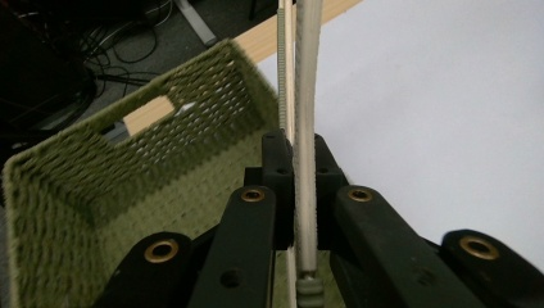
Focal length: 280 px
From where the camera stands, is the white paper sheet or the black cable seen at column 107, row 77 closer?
The white paper sheet

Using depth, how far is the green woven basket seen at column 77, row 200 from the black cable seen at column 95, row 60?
154 cm

